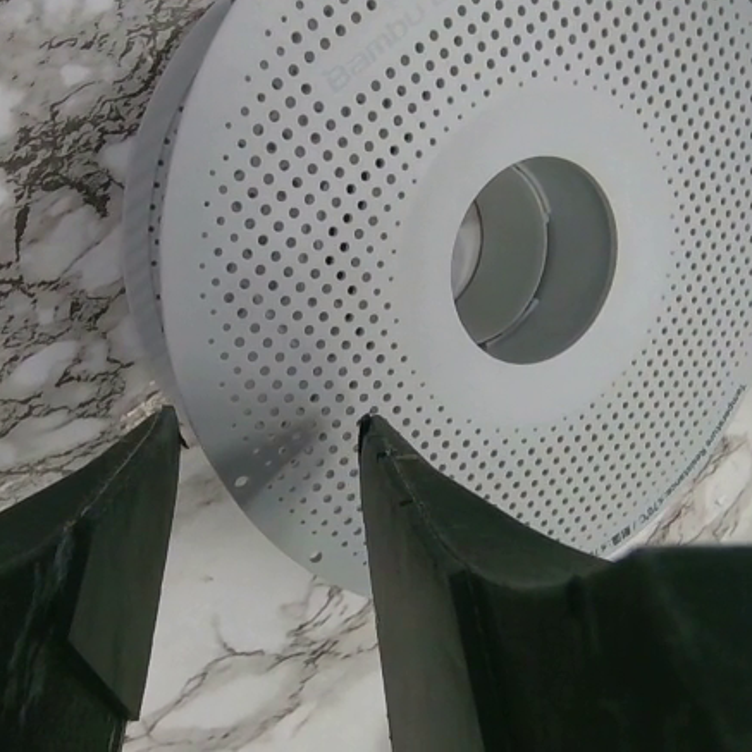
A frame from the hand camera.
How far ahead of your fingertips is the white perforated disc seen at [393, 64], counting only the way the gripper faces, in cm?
6.3 centimeters forward.

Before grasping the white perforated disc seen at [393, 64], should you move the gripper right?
Yes

